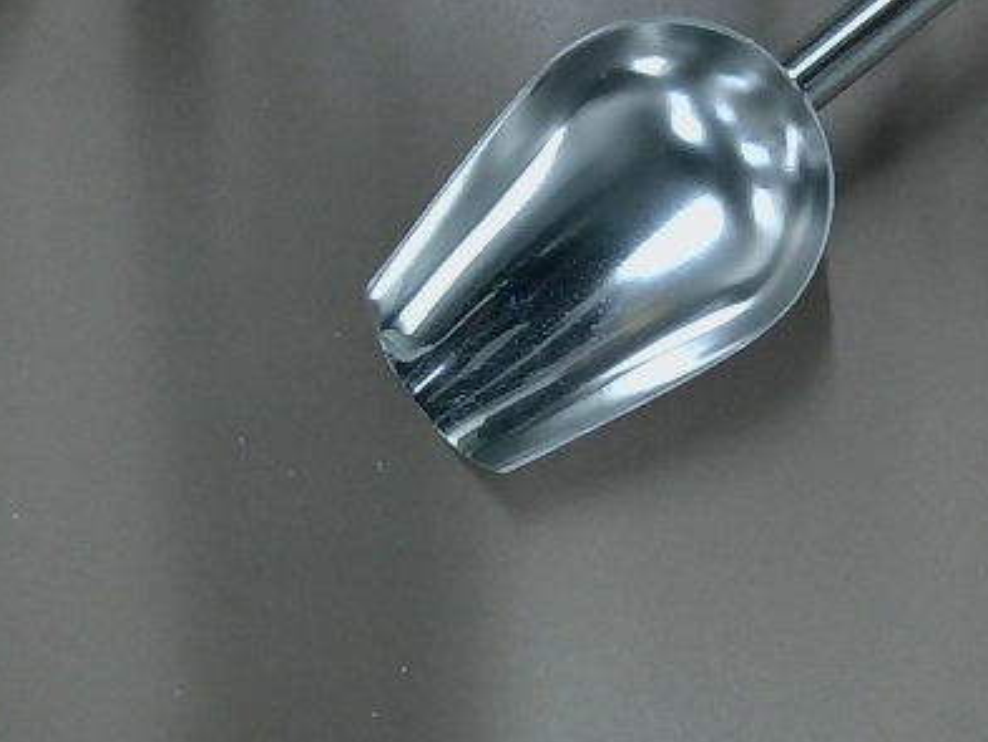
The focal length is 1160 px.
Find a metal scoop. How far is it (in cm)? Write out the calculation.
Position in the image: (604, 265)
Opposite edges: (633, 23), (830, 221)
Span in pixels = sqrt((830 - 633)^2 + (221 - 23)^2) = 279 px
Real span ≈ 7.7 cm
Depth = focal length * real span / span in pixels = 1160 * 7.7 / 279 = 32.0 cm
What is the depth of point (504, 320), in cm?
33.6
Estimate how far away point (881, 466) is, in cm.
35.1
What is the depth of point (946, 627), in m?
0.35
